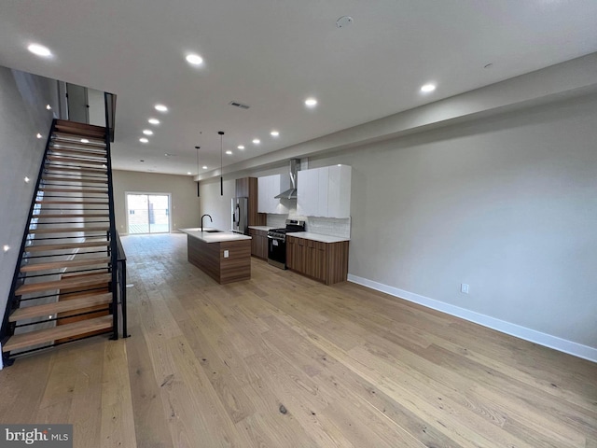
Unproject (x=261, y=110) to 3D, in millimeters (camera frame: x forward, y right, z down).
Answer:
(3633, -575, -1770)

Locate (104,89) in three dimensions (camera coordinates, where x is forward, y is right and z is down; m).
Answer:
(3.01, -2.50, -1.74)

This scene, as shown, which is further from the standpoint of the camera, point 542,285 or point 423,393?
point 542,285

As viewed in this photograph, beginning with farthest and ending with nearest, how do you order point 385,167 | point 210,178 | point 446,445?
point 210,178 → point 385,167 → point 446,445

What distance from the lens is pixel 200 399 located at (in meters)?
1.89

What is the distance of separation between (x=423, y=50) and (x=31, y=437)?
4.28 m

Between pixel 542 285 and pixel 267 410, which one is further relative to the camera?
pixel 542 285

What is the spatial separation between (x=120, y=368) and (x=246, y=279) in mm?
2734

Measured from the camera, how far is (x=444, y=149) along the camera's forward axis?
11.5 ft

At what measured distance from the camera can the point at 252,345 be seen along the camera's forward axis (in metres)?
2.61

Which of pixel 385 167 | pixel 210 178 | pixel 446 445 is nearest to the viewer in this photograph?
pixel 446 445

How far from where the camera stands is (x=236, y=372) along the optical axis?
2191 mm

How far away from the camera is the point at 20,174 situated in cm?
290

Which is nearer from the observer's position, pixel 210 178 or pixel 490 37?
pixel 490 37

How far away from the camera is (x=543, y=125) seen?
2.69m

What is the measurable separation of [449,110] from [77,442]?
15.7ft

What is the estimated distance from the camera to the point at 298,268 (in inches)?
208

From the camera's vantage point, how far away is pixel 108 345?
2.57m

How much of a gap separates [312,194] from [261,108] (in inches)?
86.3

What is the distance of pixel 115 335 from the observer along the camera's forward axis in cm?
267

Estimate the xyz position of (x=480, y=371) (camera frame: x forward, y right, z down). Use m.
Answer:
(2.30, 1.80, 1.45)

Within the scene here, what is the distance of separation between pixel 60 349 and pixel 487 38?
16.8ft

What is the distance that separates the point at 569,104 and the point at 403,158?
1861 millimetres
